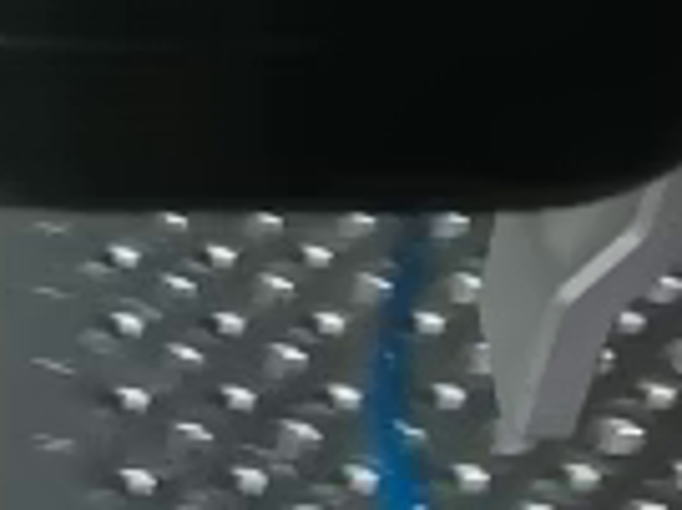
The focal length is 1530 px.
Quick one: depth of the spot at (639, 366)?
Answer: around 30.8 centimeters
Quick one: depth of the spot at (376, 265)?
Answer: around 32.1 centimeters
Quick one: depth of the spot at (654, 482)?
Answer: around 28.6 centimeters
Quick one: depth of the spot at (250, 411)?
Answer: around 28.4 centimeters
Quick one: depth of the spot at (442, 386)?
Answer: around 29.7 centimeters
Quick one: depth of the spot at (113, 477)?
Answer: around 26.8 centimeters
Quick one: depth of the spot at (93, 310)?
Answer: around 29.8 centimeters
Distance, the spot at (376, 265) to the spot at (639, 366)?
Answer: around 5.5 centimeters
